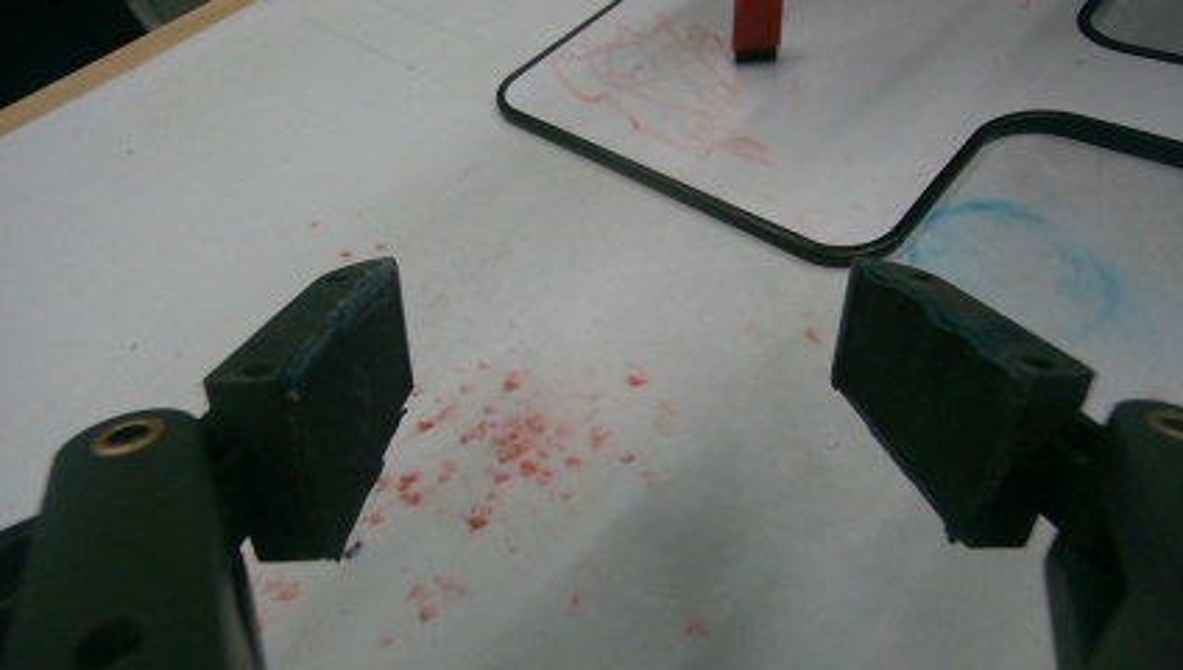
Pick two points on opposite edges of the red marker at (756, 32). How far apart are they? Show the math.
Actual size ≈ 1.5 cm
Opposite edges: (735, 32), (779, 32)
Size in pixels = 779 − 735 = 44 px
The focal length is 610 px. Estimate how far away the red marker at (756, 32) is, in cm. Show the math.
Distance from the camera = focal length × actual size ÷ size in pixels = 610 × 1.5 ÷ 44 = 20.8 cm
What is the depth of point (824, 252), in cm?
16.3
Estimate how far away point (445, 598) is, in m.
0.13
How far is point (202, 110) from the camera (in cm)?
27.9
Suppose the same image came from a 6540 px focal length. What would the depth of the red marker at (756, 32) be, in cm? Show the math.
Distance from the camera = focal length × actual size ÷ size in pixels = 6540 × 1.5 ÷ 44 = 223.0 cm
